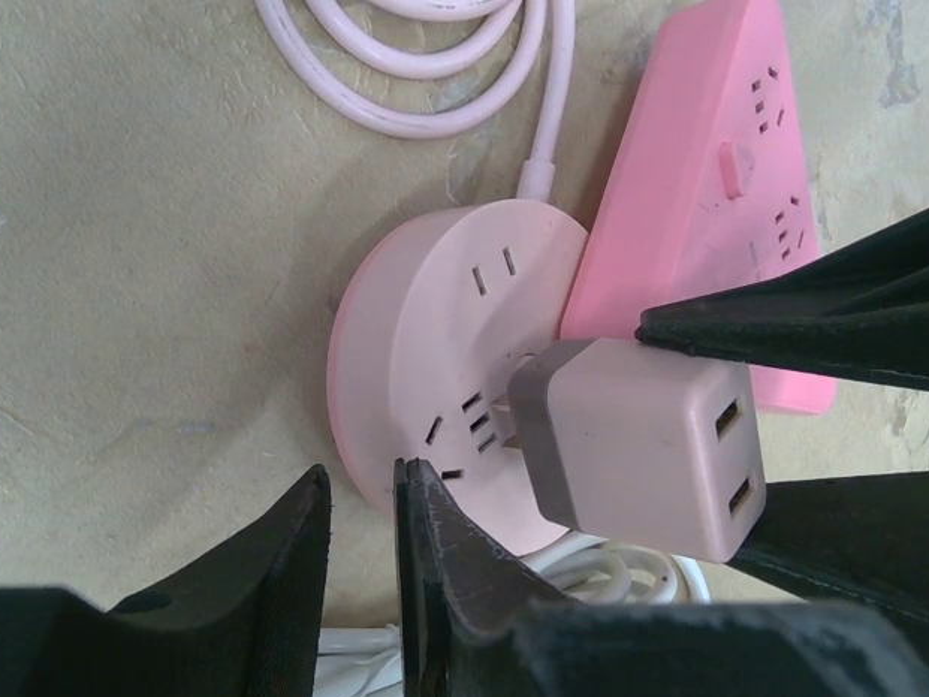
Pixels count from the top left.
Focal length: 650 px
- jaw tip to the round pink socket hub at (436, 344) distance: 35 millimeters
